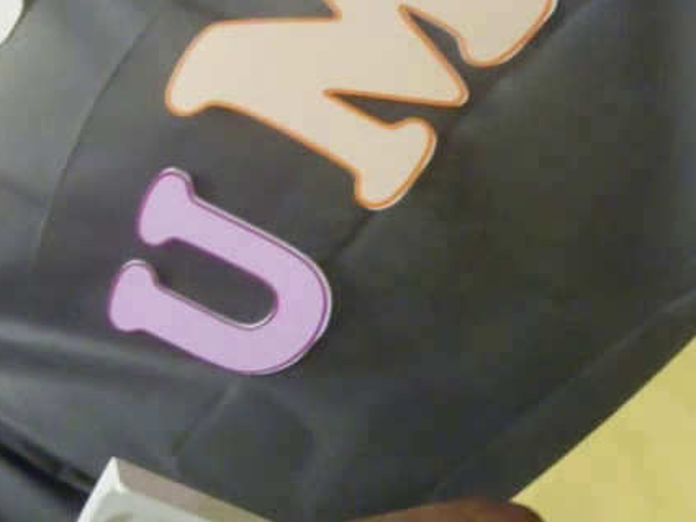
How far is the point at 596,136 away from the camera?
53.8 centimetres

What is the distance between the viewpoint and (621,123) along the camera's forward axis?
1.727 ft

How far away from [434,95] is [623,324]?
0.381 m

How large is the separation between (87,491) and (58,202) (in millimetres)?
515

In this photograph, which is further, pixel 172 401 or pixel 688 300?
pixel 172 401

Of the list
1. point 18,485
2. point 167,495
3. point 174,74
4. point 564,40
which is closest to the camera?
point 167,495

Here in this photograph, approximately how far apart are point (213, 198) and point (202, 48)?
21.7 cm

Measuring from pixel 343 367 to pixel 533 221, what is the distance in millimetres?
319

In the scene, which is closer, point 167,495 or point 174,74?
point 167,495

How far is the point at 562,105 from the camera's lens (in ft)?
1.754

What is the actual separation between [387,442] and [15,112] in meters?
0.770

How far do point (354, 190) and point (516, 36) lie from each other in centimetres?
27.6

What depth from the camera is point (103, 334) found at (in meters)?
0.722

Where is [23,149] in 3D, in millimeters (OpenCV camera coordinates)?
(-452, -215, 651)

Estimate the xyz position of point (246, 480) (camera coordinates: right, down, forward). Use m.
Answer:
(-0.155, 0.364, 0.716)

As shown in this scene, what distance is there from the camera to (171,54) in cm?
58.3

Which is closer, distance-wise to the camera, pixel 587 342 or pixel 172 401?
pixel 587 342

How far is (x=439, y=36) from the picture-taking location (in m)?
0.534

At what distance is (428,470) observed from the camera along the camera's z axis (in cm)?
69.6

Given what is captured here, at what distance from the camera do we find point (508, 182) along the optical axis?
0.576m

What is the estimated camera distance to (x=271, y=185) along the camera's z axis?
0.621 m

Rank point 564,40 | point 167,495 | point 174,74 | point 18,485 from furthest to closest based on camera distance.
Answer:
point 18,485, point 174,74, point 564,40, point 167,495

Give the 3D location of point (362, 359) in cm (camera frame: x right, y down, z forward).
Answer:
(1.9, 14.3, 67.3)
